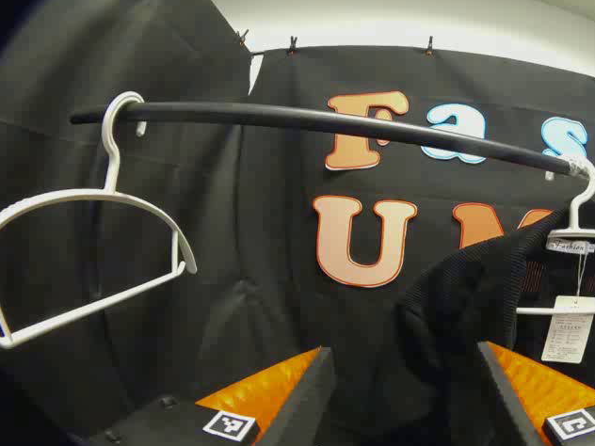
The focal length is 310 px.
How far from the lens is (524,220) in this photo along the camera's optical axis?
672mm

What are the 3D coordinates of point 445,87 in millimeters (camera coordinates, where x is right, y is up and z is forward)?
(500, 572, 891)

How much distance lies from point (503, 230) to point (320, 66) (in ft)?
3.236

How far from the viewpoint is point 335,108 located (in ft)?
3.265

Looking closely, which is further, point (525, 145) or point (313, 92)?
point (313, 92)

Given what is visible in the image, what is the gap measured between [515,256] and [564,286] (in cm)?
7.7

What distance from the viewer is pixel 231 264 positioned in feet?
3.191

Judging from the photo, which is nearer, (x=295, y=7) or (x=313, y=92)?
(x=313, y=92)

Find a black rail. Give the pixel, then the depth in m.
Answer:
(368, 126), 0.232 m

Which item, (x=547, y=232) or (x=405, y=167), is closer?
(x=547, y=232)

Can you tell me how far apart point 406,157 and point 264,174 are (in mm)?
479

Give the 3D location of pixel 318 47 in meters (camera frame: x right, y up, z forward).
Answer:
(0.023, 0.848, 1.103)

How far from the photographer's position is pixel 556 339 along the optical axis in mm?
196

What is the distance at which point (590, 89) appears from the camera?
23.18 inches

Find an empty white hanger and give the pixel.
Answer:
(76, 246)

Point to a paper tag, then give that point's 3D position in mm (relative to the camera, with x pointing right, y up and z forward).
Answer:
(568, 329), at (253, -132, 190)

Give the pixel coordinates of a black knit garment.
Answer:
(462,341)

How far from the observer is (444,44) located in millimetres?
951

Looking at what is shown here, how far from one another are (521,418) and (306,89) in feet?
3.944

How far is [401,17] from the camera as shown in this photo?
1.260 m

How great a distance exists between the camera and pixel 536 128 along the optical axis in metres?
0.703
